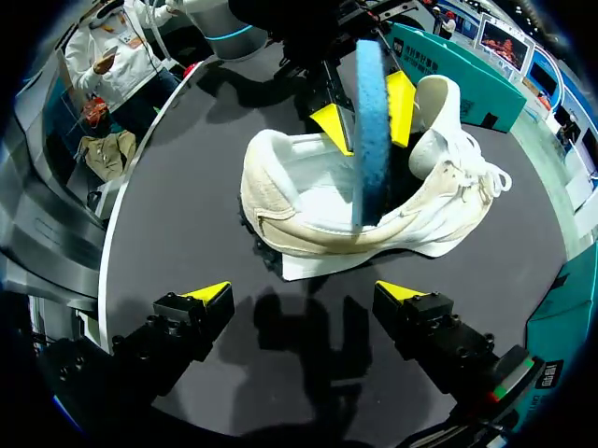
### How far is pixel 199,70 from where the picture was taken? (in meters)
0.489 m

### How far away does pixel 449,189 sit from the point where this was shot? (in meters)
0.099 m

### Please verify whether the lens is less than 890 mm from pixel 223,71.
Yes

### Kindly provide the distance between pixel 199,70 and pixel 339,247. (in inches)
29.8 in

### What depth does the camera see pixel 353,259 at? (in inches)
6.3 in

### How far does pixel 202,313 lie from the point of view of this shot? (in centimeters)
6.9 cm

